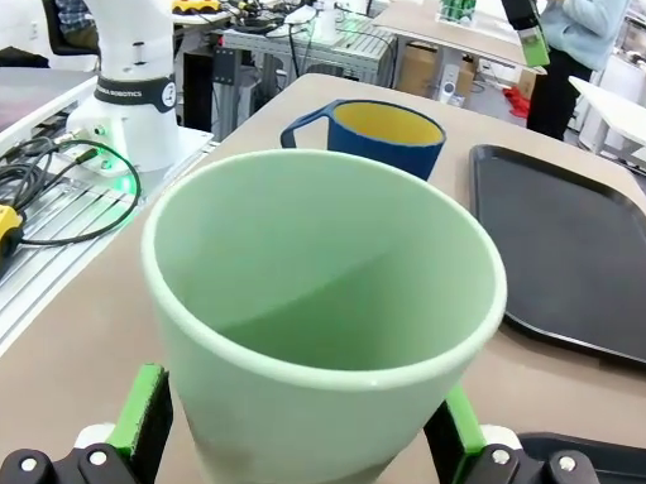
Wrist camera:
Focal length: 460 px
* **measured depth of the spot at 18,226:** 18.7 inches
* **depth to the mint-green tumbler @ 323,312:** 5.6 inches
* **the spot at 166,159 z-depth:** 26.3 inches
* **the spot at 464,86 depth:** 119.0 inches
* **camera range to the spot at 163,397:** 4.6 inches
